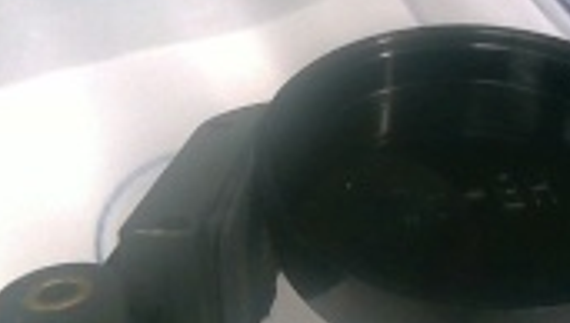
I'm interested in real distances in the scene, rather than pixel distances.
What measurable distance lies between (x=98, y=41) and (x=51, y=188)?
4.0cm

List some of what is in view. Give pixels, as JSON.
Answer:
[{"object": "shallow black round cap", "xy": [478, 191]}]

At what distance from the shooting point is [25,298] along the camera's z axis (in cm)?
7.2

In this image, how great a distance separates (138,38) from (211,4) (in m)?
0.020

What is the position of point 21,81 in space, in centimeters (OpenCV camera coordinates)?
(-5.8, -1.8, 17.3)

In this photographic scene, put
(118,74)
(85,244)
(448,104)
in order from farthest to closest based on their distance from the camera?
(118,74)
(85,244)
(448,104)

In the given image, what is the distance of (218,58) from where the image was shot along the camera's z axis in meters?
0.177

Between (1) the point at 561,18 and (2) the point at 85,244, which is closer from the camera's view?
(2) the point at 85,244

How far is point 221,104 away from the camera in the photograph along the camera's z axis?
16.9 centimetres

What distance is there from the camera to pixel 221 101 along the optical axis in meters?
0.169

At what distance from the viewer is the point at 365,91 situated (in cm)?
10.4

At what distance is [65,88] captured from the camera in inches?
6.78

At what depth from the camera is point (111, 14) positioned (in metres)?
0.185

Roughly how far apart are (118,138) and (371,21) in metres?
0.068

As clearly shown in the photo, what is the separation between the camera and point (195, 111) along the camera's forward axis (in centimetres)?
16.8

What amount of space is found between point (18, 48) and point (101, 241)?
0.186 ft

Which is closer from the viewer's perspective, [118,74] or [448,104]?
[448,104]

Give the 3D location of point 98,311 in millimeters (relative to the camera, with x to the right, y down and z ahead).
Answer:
(-16, 14, 69)
